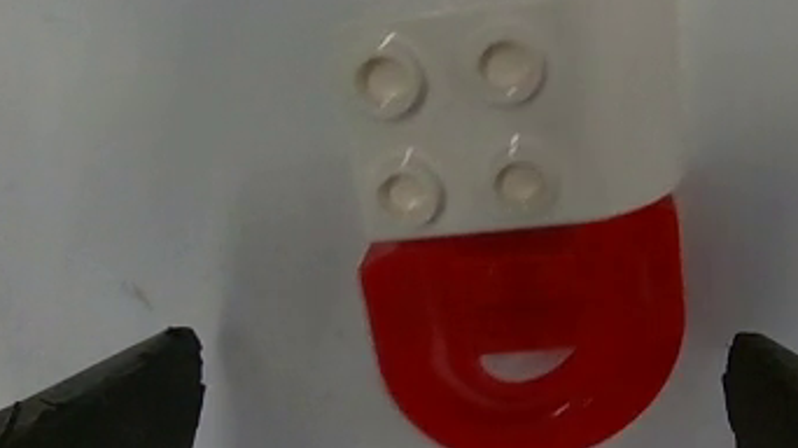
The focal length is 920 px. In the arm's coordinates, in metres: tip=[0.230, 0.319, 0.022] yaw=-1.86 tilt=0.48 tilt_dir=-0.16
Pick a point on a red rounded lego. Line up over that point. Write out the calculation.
Red rounded lego: at (526, 334)
Going straight down, the gripper lands at: (459, 351)
Gap right in the picture ≈ 0.012 m
Gap up in the picture ≈ 0.007 m
Picture right, in the arm's axes = (cos(yaw), sin(yaw)) = (cos(-1.86), sin(-1.86)) = (-0.285, -0.958)
Picture up, in the arm's axes = (-sin(yaw), cos(yaw)) = (0.958, -0.285)
Move = gap right · picture right + gap up · picture up = 0.012 · (-0.285, -0.958) + 0.007 · (0.958, -0.285) = (0.003, -0.013) m
New position = tip + move = (0.230, 0.319) + (0.003, -0.013) = (0.233, 0.306) m
Distance to move = √(0.003² + (-0.013)²) = 0.013 m
Lined up to begin with (within 0.02 m)? 0.013 < 0.02, so yes
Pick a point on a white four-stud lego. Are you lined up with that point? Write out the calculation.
White four-stud lego: at (507, 103)
Going straight down, the gripper lands at: (459, 351)
Gap right in the picture ≈ 0.009 m
Gap up in the picture ≈ 0.043 m
Picture right, in the arm's axes = (cos(yaw), sin(yaw)) = (cos(-1.86), sin(-1.86)) = (-0.285, -0.958)
Picture up, in the arm's axes = (-sin(yaw), cos(yaw)) = (0.958, -0.285)
Move = gap right · picture right + gap up · picture up = 0.009 · (-0.285, -0.958) + 0.043 · (0.958, -0.285) = (0.039, -0.021) m
New position = tip + move = (0.230, 0.319) + (0.039, -0.021) = (0.269, 0.298) m
Distance to move = √(0.039² + (-0.021)²) = 0.044 m
Lined up (within 0.02 m)? 0.044 ≥ 0.02, so no
